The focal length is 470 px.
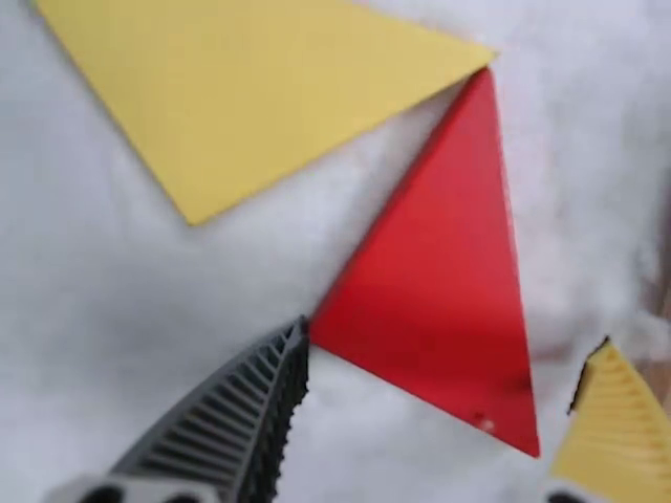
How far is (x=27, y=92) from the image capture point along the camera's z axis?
0.097 meters

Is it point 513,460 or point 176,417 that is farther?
point 513,460

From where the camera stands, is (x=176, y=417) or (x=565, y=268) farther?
(x=565, y=268)

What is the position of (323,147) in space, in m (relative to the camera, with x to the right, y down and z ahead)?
(-0.002, -0.021, 0.093)

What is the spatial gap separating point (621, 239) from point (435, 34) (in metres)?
0.064

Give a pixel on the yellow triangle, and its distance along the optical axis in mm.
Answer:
[253,94], 90 mm

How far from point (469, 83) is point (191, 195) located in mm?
60

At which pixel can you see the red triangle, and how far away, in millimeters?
[440, 304], 109 millimeters

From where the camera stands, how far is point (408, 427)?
12.9 cm

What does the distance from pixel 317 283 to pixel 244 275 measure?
0.017 m

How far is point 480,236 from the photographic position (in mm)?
102

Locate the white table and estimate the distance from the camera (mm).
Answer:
(95, 315), 116 mm

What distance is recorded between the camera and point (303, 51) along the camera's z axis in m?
0.087

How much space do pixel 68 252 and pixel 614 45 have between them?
12.4 cm

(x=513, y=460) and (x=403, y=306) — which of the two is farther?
(x=513, y=460)

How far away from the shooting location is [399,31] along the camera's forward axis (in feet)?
0.282

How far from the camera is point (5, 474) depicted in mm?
137

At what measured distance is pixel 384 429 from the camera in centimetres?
12.9

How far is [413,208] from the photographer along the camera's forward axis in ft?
0.327

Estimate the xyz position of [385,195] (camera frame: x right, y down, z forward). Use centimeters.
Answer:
(1.1, -1.3, 10.4)
